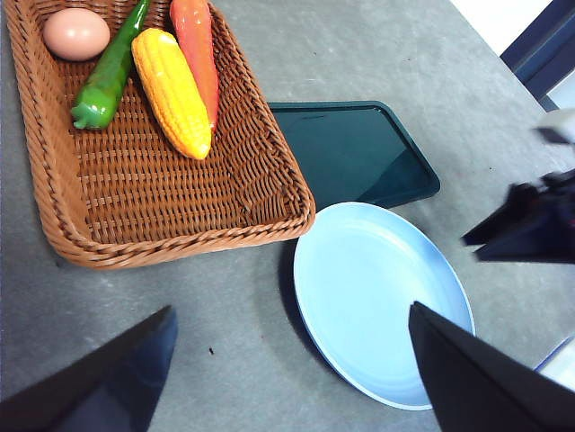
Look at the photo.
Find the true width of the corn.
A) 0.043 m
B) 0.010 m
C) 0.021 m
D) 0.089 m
A
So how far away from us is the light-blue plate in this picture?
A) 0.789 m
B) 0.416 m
B
